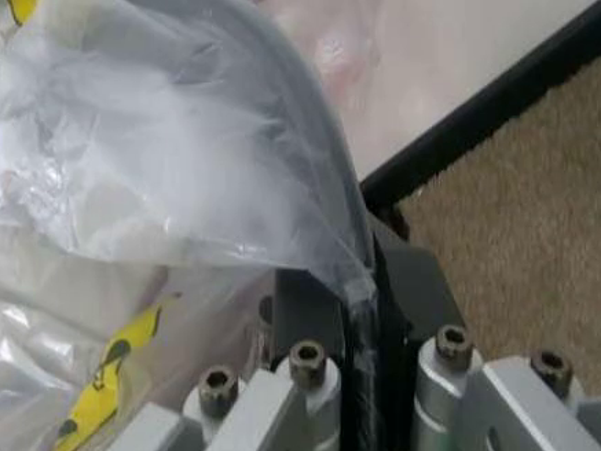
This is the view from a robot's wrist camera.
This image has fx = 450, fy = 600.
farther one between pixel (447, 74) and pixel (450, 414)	Pixel (447, 74)
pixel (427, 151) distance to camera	47.5 centimetres
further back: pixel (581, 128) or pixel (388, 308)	Pixel (581, 128)
